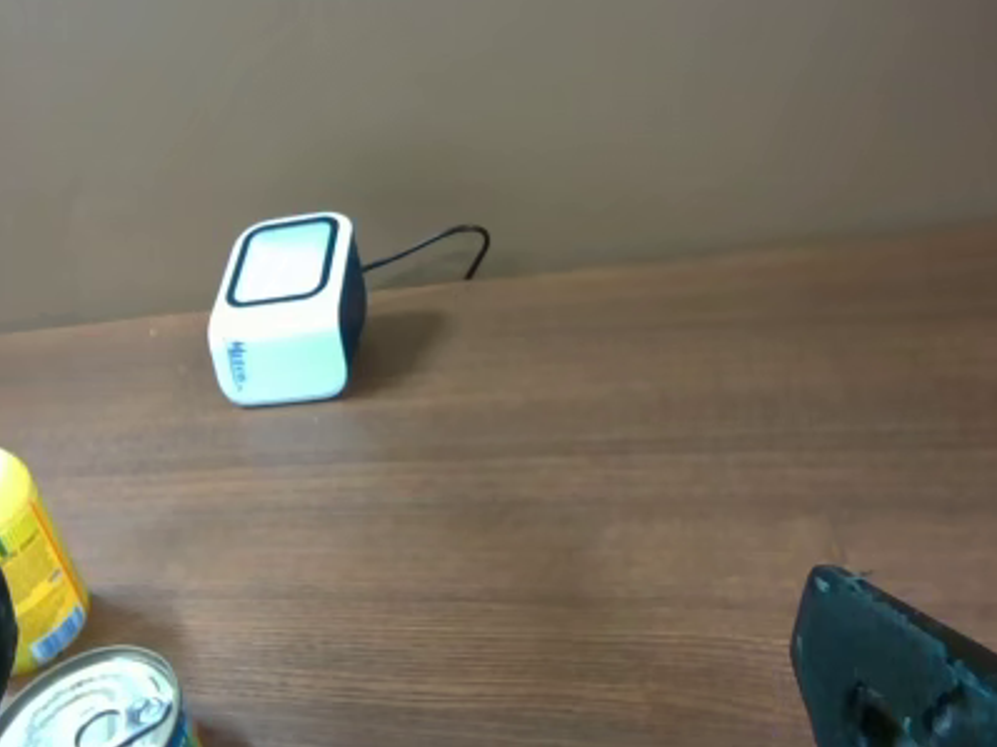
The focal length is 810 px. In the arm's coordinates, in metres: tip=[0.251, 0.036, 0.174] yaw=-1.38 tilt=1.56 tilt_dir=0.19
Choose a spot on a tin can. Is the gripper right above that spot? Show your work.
Tin can: at (98, 708)
Where the gripper would land: below the picture
Gap right in the picture ≈ -0.148 m
Gap up in the picture ≈ 0.132 m
Picture right, in the arm's axes = (cos(yaw), sin(yaw)) = (cos(-1.38), sin(-1.38)) = (0.190, -0.982)
Picture up, in the arm's axes = (-sin(yaw), cos(yaw)) = (0.982, 0.190)
Move = gap right × picture right + gap up × picture up = -0.148 × (0.190, -0.982) + 0.132 × (0.982, 0.190) = (0.102, 0.170) m
Target = tip + move = (0.251, 0.036) + (0.102, 0.170) = (0.353, 0.206) m
Length of the move = √(0.102² + 0.170²) = 0.198 m
Lined up (within 0.02 m)? 0.198 ≥ 0.02, so no
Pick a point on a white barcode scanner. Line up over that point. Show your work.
White barcode scanner: at (293, 293)
Where the gripper would land: below the picture
Gap right in the picture ≈ -0.102 m
Gap up in the picture ≈ 0.408 m
Picture right, in the arm's axes = (cos(yaw), sin(yaw)) = (cos(-1.38), sin(-1.38)) = (0.190, -0.982)
Picture up, in the arm's axes = (-sin(yaw), cos(yaw)) = (0.982, 0.190)
Move = gap right × picture right + gap up × picture up = -0.102 × (0.190, -0.982) + 0.408 × (0.982, 0.190) = (0.381, 0.178) m
Target = tip + move = (0.251, 0.036) + (0.381, 0.178) = (0.632, 0.214) m
Length of the move = √(0.381² + 0.178²) = 0.421 m
Lined up before the move (within 0.02 m)? 0.421 ≥ 0.02, so no
